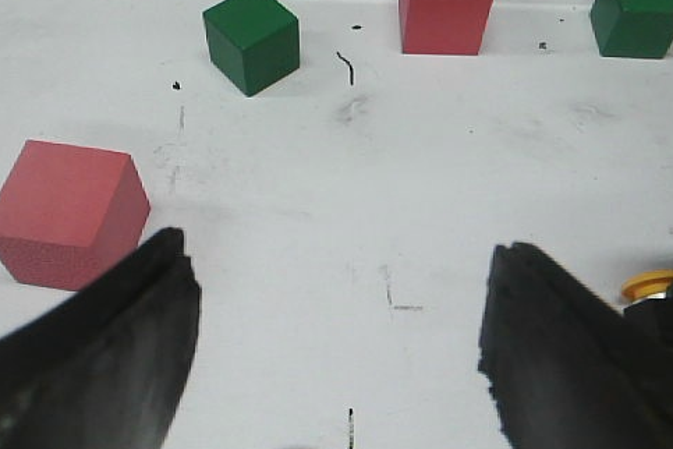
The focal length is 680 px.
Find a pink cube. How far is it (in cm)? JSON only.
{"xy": [70, 209], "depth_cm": 35.4}
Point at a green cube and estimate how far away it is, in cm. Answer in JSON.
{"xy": [250, 28], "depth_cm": 45.6}
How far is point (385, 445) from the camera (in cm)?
34.6
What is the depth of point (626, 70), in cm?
51.5
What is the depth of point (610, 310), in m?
0.089
